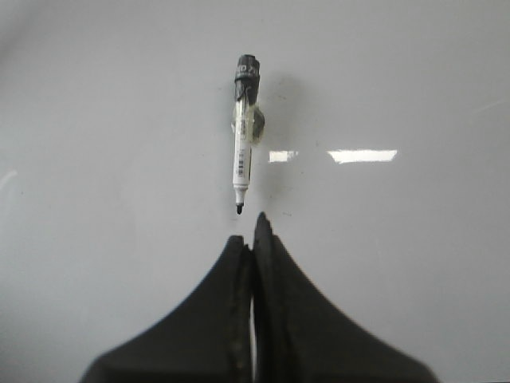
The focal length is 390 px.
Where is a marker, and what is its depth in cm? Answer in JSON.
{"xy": [243, 132], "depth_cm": 32.8}
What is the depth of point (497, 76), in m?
0.365
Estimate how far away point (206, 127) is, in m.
0.354
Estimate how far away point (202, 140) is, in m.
0.353
